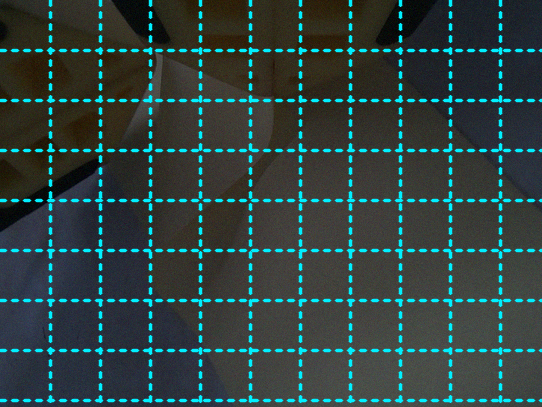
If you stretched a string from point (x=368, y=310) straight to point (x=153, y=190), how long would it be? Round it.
About 9 cm.
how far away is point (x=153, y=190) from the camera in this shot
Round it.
About 13 cm.
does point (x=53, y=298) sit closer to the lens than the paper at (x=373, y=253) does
No.
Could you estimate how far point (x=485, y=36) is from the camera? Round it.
About 7 cm.
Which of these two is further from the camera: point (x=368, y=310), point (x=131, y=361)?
Point (x=131, y=361).
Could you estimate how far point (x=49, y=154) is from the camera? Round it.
About 9 cm.
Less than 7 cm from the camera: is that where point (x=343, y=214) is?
No.
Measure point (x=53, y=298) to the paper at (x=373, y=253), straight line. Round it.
About 17 cm.
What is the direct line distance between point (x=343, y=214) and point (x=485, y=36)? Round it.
About 5 cm.
